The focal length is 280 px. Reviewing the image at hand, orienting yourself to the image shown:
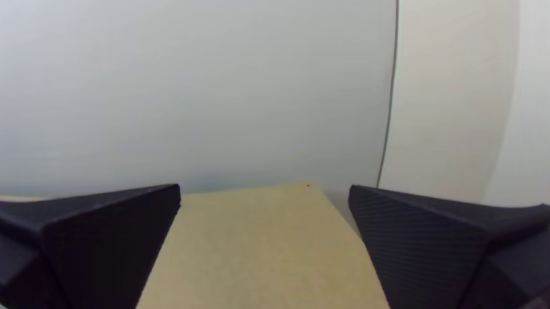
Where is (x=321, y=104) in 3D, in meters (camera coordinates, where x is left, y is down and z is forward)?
(-0.115, -0.123, 0.662)

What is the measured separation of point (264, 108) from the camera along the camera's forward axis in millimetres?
618

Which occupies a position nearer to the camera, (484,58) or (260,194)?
(260,194)

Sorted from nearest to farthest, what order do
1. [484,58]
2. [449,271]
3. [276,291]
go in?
[449,271], [276,291], [484,58]

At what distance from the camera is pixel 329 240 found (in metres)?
0.467

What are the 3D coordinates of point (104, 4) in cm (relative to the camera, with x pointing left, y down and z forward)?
(34.6, -29.3, 41.3)

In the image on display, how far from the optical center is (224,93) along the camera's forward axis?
1.889ft

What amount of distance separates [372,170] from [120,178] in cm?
70.4

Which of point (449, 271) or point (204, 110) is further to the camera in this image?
point (204, 110)

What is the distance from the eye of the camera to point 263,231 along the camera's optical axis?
1.609 feet

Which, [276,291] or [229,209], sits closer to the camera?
[276,291]

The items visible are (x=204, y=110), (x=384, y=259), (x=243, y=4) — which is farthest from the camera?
(x=204, y=110)

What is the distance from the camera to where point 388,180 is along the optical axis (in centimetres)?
85.4

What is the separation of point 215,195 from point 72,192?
370mm

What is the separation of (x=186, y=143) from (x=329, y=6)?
1.494 feet

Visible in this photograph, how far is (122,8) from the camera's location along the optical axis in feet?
1.412

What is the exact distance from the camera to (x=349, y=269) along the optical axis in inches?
15.85

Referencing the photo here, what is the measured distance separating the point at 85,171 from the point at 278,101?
491 millimetres

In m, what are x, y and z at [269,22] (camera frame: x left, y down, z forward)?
(0.010, -0.280, 0.538)

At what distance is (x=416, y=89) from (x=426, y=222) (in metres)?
0.814

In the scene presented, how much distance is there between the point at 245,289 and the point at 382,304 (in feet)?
0.653

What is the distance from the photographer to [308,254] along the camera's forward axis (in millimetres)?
439

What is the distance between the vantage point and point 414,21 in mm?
637
